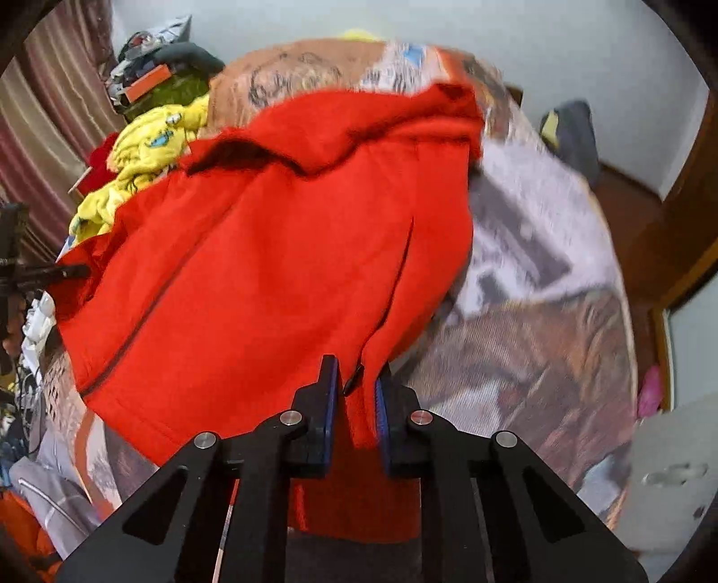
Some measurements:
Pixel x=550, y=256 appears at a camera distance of 0.17 meters.
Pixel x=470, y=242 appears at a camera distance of 0.17 meters.
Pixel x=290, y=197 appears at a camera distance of 0.23 meters.
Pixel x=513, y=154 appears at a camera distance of 0.27 meters.
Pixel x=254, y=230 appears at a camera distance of 0.20 meters.
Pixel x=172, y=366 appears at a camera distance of 0.14 meters.
